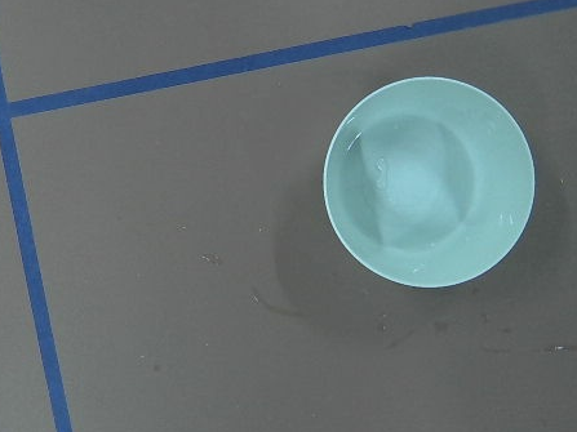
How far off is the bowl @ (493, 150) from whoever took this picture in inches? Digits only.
14.4
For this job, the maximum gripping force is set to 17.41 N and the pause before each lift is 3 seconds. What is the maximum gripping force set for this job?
The maximum gripping force is set to 17.41 N.
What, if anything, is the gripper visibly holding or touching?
Nothing; no gripper is visible.
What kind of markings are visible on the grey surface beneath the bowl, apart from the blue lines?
The grey surface bears scattered dark scuffs and small scratches.
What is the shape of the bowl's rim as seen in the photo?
The rim of the bowl is circular.
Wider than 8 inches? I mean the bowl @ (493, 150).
no
